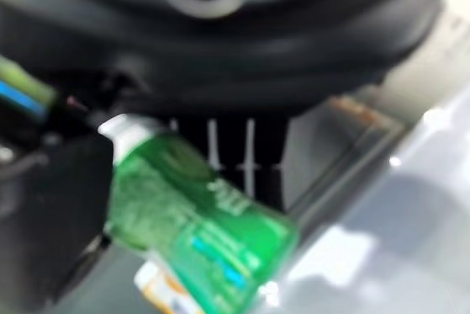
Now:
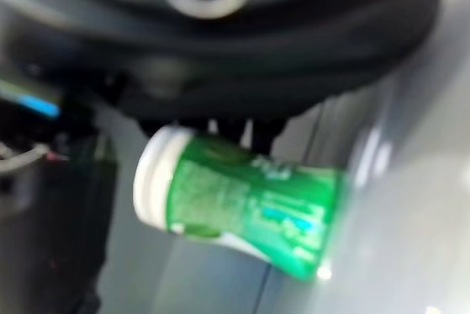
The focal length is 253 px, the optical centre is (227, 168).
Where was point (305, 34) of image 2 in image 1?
on the gripper
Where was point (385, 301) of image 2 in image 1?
out of view
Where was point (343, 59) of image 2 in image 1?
on the gripper
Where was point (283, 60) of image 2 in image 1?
on the gripper
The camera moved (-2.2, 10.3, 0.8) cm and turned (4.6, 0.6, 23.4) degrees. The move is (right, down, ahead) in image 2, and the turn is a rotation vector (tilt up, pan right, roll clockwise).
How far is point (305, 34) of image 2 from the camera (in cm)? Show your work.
In image 1: it moves with the camera, so can't triangulate
Depth by eye ≈ 4.7 cm
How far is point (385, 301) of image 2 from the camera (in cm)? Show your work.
In image 1: out of view, so can't triangulate
Depth by eye ≈ 6.6 cm
